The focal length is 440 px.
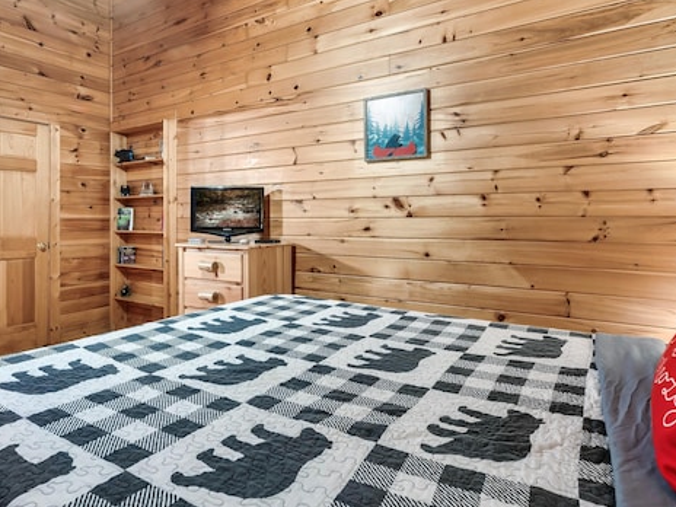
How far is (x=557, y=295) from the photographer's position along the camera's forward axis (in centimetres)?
245

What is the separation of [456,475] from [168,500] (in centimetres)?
46

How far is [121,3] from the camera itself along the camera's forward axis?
4.01 m

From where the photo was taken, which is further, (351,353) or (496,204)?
(496,204)

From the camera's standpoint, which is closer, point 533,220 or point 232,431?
point 232,431

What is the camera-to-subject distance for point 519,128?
8.04 feet

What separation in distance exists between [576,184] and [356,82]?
1450mm

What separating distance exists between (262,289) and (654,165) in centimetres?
225

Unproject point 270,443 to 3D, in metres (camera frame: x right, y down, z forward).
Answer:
(-0.13, 0.36, 0.83)

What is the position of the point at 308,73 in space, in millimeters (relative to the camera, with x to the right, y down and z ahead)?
(-220, -1283, 3065)

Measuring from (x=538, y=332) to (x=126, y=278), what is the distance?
12.7 ft

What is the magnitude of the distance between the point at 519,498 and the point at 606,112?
216cm

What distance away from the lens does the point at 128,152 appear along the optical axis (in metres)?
4.12

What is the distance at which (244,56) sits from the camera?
3.34 metres

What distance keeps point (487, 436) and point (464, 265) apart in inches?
72.2

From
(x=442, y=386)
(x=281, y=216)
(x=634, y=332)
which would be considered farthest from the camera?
(x=281, y=216)

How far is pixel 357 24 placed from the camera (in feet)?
9.41

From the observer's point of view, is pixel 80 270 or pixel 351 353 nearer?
pixel 351 353

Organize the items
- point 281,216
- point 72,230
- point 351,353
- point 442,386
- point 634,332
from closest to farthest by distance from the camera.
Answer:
point 442,386 → point 351,353 → point 634,332 → point 281,216 → point 72,230

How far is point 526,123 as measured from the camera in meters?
2.43

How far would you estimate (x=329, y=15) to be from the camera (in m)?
2.97

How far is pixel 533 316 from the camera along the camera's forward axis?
2508 millimetres

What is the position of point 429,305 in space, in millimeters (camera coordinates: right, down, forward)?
(547, 312, 2763)
